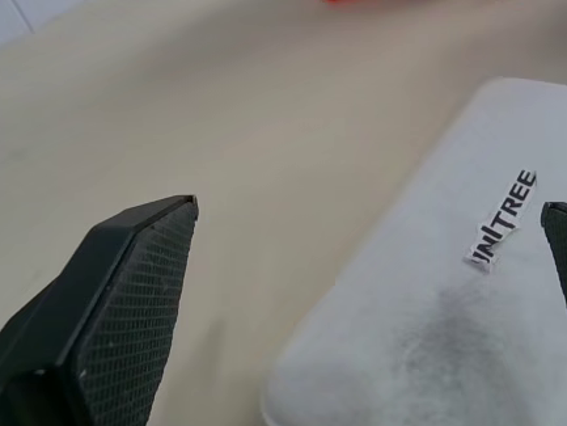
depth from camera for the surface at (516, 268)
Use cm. 14.3 cm.
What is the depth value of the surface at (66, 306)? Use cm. 6.6 cm.
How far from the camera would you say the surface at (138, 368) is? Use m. 0.076 m.
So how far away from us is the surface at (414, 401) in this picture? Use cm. 12.3 cm.
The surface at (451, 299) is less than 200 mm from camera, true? Yes.
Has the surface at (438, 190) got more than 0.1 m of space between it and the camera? Yes.
